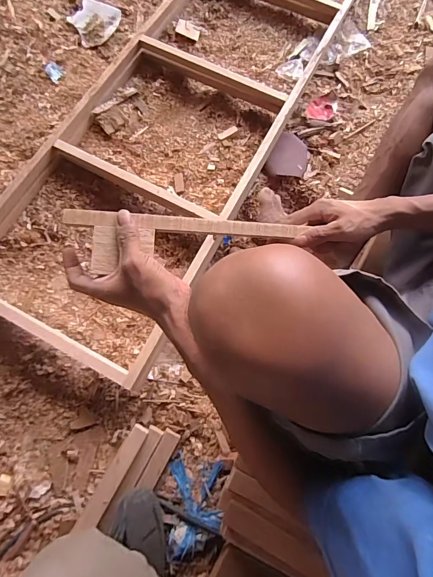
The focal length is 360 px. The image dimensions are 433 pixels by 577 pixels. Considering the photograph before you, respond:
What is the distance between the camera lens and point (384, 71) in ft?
2.29

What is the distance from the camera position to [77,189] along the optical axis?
71.0 cm

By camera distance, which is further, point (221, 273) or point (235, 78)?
point (235, 78)

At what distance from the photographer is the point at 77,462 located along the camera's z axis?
668mm

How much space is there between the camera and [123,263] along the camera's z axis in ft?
1.22

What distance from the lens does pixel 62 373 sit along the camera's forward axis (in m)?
0.69

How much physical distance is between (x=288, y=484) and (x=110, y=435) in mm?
398

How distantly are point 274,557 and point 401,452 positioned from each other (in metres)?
0.30

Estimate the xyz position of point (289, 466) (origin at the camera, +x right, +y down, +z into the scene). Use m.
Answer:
(0.066, 0.145, 0.337)

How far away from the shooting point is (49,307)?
70.4 cm

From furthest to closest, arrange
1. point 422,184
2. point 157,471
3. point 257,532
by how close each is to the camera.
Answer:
point 157,471 → point 257,532 → point 422,184

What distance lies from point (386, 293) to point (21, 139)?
2.475ft

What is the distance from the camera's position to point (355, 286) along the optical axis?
359 mm

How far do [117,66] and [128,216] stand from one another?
0.48 m

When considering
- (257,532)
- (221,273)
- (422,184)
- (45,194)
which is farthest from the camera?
(45,194)

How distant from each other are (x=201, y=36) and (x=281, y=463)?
84.3 centimetres

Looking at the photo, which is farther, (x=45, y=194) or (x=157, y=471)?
(x=45, y=194)

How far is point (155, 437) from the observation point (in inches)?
25.16

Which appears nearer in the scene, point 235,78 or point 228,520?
point 228,520

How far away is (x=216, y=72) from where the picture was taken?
2.198 feet

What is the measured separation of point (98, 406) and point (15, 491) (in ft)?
0.52

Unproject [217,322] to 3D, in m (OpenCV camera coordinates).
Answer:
(0.002, 0.018, 0.232)

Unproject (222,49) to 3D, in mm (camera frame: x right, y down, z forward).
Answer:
(12, -562, 742)
